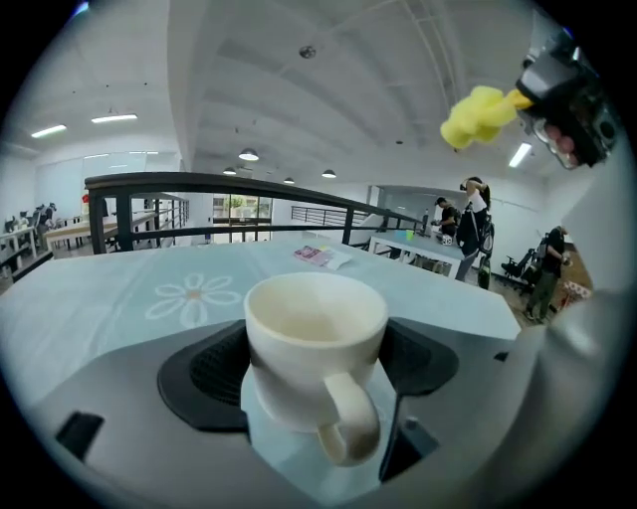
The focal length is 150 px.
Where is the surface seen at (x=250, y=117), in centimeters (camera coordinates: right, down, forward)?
(-178.7, -357.2, 310.5)

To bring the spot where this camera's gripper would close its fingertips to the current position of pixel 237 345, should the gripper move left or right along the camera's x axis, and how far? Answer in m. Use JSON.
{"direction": "left", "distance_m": 0.052}

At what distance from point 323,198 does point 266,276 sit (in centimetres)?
76.3

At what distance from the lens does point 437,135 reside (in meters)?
2.860

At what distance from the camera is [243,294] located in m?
0.230

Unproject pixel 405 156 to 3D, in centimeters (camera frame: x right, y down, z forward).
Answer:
(288.3, -297.7, 396.3)

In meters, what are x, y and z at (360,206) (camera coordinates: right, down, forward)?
(0.390, -0.371, 1.253)

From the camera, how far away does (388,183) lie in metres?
4.604

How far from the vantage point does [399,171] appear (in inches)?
166.61

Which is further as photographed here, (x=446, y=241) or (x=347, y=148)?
(x=347, y=148)

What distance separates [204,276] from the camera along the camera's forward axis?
0.257 metres

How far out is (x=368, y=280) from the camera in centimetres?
34.1

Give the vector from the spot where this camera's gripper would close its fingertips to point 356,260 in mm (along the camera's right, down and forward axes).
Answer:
(124, -13, 366)

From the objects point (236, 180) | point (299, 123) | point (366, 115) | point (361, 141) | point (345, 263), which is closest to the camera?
point (345, 263)

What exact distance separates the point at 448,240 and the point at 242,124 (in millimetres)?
5377

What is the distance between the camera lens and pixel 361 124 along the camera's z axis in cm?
339.3

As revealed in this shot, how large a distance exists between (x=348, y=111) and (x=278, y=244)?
4.275 m

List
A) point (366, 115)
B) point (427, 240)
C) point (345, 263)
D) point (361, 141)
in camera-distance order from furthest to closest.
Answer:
point (361, 141) → point (366, 115) → point (427, 240) → point (345, 263)

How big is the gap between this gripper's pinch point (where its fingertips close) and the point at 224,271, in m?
0.274

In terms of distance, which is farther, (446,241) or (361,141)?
(361,141)

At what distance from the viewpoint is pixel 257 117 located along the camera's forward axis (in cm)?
315.4

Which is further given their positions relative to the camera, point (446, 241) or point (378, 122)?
point (378, 122)

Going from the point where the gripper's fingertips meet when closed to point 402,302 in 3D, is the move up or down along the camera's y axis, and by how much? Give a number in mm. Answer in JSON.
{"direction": "down", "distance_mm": 52}

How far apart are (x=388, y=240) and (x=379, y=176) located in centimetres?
460.8

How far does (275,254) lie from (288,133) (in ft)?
17.082

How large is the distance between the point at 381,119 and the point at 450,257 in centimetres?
412.5

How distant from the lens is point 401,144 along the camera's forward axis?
3848 mm
